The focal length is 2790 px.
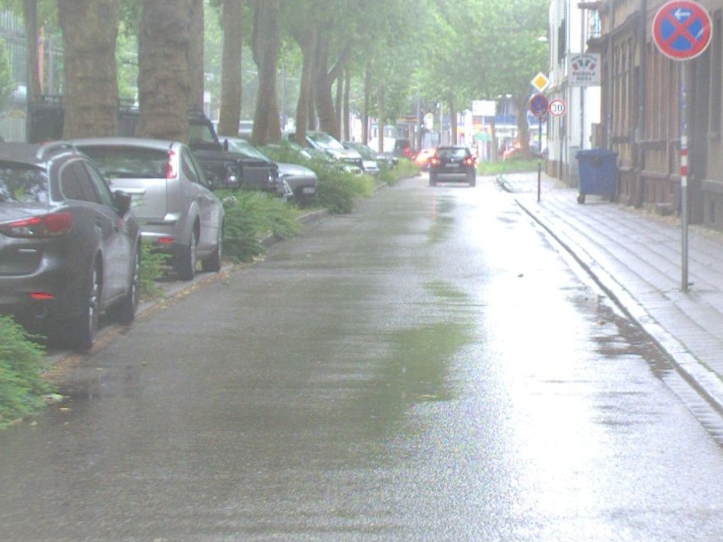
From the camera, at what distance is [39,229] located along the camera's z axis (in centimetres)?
1940

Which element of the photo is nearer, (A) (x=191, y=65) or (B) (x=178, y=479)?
(B) (x=178, y=479)

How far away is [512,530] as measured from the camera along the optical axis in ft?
38.6

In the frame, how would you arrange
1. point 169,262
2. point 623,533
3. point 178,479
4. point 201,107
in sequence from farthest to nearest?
point 201,107, point 169,262, point 178,479, point 623,533

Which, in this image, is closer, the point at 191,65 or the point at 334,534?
the point at 334,534

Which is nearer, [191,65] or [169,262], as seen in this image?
[169,262]

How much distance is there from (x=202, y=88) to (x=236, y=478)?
1235 inches

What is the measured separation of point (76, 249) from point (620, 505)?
7.79 metres

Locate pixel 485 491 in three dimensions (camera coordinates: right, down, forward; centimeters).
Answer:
(58, 103, 1309)

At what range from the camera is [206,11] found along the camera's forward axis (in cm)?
4450

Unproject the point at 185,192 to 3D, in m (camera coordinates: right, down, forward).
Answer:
(-1.84, -0.81, 29.09)

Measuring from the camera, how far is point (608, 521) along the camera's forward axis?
11812 millimetres

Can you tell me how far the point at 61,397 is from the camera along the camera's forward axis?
17.1m

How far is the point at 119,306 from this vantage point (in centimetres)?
2052

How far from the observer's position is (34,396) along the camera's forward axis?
637 inches

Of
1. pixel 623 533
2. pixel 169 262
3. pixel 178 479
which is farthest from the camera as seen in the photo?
pixel 169 262

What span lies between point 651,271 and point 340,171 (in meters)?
29.5

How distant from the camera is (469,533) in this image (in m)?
11.7

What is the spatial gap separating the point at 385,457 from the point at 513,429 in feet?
4.91

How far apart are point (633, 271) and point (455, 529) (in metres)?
20.8

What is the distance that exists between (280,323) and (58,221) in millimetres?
4484

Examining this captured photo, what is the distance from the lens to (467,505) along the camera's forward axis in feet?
41.3

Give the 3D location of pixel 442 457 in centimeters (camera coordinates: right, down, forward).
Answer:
(41, 95, 1429)
